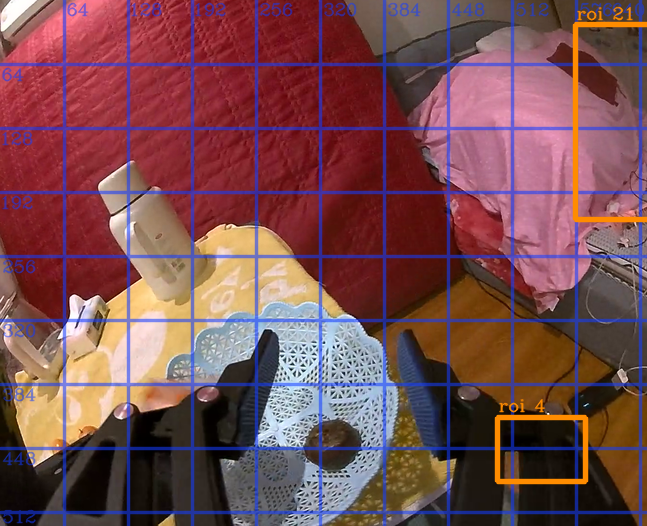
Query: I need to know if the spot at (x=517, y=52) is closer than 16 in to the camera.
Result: nope
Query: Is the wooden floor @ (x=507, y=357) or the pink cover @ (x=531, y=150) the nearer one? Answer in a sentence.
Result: Of the wooden floor @ (x=507, y=357) and the pink cover @ (x=531, y=150), the lower depth value goes to the pink cover.
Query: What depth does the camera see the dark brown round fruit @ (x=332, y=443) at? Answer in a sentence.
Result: The dark brown round fruit @ (x=332, y=443) has a depth from the camera of 7.2 in.
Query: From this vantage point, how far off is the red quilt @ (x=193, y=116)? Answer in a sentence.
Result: The range from the camera to the red quilt @ (x=193, y=116) is 34.2 in.
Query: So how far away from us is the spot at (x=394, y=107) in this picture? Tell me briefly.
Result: The spot at (x=394, y=107) is at a depth of 40.8 in.
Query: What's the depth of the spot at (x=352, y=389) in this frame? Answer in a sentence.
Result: From where the picture was taken, the spot at (x=352, y=389) is about 9.0 in away.
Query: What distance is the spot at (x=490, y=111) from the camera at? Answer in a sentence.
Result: From the viewpoint of this photo, the spot at (x=490, y=111) is 31.7 in away.
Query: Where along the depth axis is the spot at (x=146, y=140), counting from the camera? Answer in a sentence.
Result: From the look of it, the spot at (x=146, y=140) is 32.9 in from the camera.
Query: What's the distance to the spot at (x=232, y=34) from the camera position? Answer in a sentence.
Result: Along the camera's viewing axis, the spot at (x=232, y=34) is 32.3 in out.
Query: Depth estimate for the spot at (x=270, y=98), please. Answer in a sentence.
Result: The camera sees the spot at (x=270, y=98) at a depth of 36.4 in.
